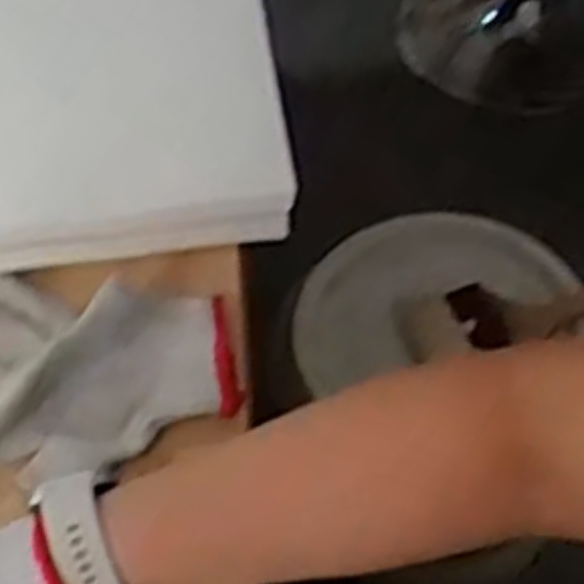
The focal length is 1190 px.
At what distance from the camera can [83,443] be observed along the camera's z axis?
0.54m

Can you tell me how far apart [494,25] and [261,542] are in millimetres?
1391

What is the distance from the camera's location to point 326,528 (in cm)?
45.2

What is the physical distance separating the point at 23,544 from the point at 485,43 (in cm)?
143.7

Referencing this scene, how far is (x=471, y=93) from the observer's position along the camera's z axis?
171.2 centimetres

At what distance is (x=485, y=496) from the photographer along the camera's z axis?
0.43m

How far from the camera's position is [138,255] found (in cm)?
58.5

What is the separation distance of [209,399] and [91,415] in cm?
5.4

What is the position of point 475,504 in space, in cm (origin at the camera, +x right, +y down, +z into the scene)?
(6.8, 7.9, 43.7)

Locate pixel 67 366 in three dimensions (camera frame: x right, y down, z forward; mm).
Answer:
(-103, 35, 545)

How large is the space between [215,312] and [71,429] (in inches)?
3.62

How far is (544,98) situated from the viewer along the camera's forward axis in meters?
1.65

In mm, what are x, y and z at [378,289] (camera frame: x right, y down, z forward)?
(73, -1, 1016)

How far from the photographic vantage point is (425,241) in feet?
3.32

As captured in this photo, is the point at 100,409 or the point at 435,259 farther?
the point at 435,259

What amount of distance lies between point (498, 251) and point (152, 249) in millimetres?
485

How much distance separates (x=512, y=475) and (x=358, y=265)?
57.7cm

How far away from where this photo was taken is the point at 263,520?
0.45 m

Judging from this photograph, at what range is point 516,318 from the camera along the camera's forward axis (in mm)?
962
